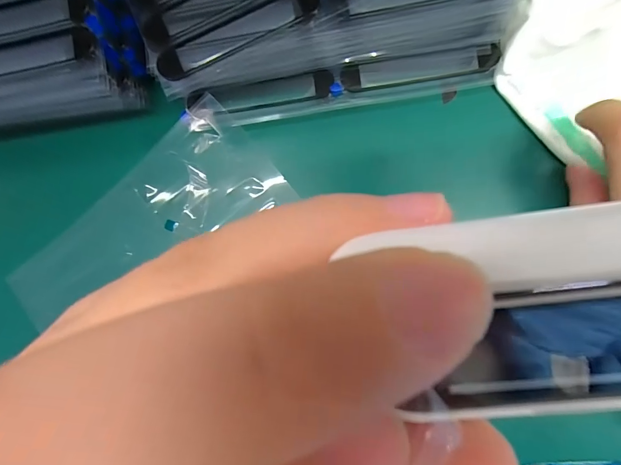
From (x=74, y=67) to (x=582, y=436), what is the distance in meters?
0.31

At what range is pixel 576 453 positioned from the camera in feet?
0.58

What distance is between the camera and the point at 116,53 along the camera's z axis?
0.18m

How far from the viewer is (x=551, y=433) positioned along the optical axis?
0.605 feet

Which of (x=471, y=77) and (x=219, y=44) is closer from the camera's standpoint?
(x=219, y=44)

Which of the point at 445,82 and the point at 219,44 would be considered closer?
the point at 219,44

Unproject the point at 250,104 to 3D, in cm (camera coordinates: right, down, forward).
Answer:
(-3.3, -6.9, 19.0)

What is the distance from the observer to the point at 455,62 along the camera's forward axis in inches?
7.26

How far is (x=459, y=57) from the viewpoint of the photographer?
0.18 m

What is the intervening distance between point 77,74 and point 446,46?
0.18 metres

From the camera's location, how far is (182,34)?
163mm

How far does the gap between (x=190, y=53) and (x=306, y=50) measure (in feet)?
0.18

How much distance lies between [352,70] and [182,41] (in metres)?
0.09

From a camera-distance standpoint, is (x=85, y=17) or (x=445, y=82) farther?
(x=445, y=82)

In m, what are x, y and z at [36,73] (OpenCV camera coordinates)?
(-0.133, -0.077, 0.170)

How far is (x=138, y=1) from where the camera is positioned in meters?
0.17

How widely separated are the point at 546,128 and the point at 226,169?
17.4cm

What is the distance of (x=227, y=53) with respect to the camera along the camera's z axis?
0.16 m

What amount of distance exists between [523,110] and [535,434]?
0.566 feet

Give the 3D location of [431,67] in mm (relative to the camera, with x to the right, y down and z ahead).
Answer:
(65, -88, 187)

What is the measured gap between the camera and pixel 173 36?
0.16 meters
